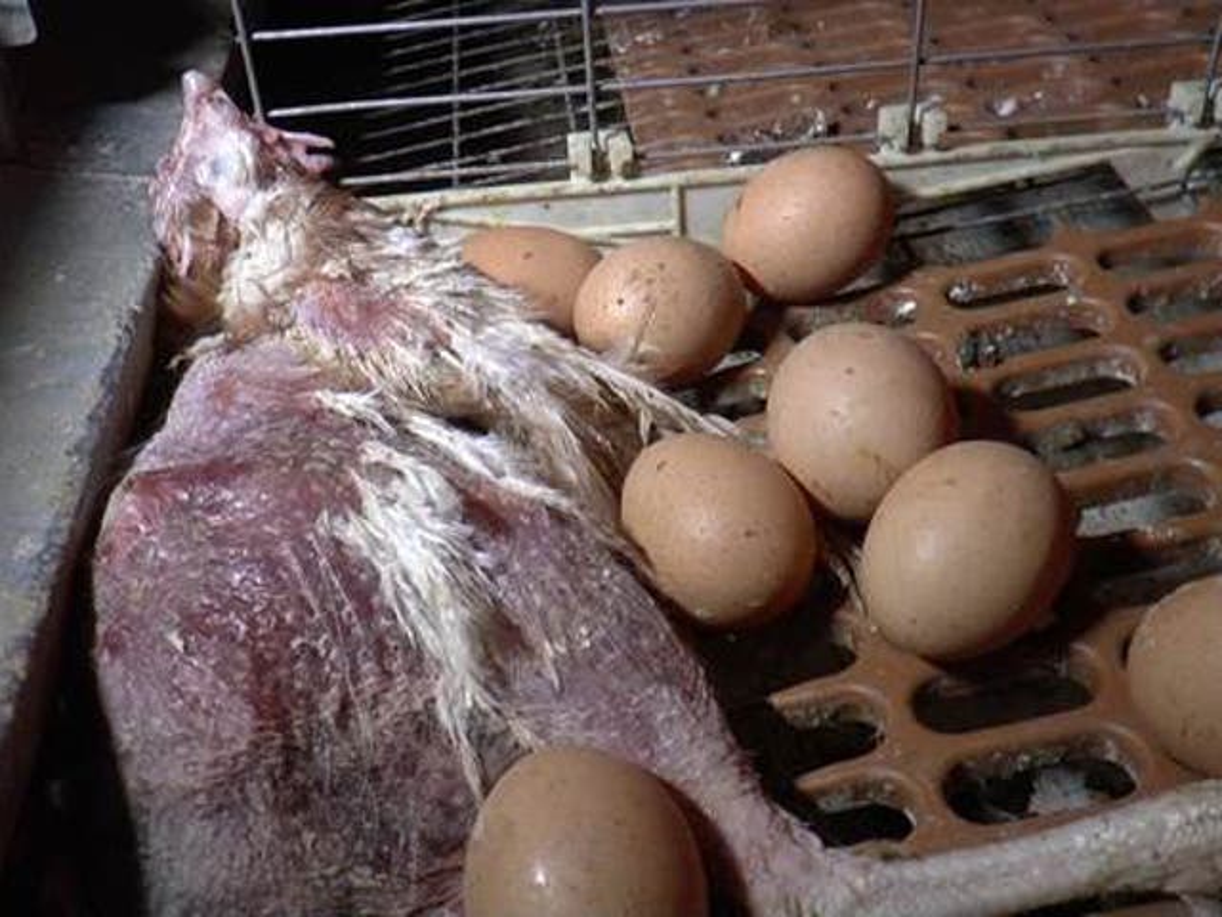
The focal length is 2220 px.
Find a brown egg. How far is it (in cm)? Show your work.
Pixel: (967, 551)
Endpoints: (886, 637), (1045, 467)
Apparent size = √((1045 − 886)² + (637 − 467)²) = 233 px
True size ≈ 5.5 cm
Distance from the camera = focal length × true size / apparent size = 2220 × 5.5 / 233 = 52.4 cm
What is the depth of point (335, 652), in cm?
50.7
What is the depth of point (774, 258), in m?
0.629
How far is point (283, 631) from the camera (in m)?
0.506
